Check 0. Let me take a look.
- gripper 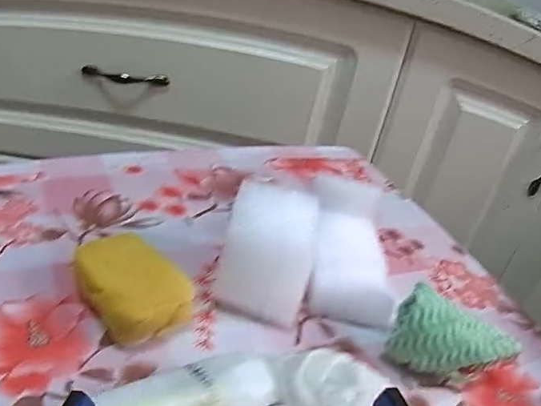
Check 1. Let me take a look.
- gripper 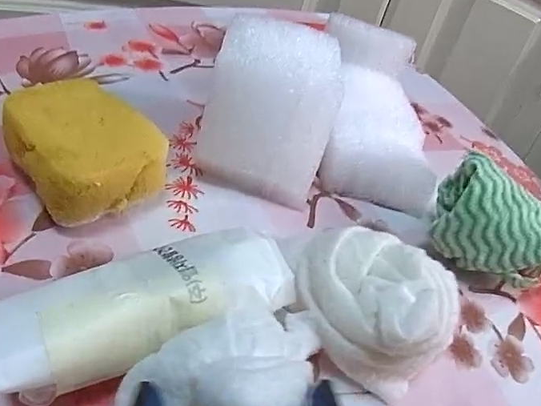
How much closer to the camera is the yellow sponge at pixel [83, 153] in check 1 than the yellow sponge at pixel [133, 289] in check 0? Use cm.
9.4

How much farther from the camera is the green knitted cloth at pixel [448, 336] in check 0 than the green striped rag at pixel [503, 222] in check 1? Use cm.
7.7

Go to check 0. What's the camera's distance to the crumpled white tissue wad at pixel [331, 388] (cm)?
22.0

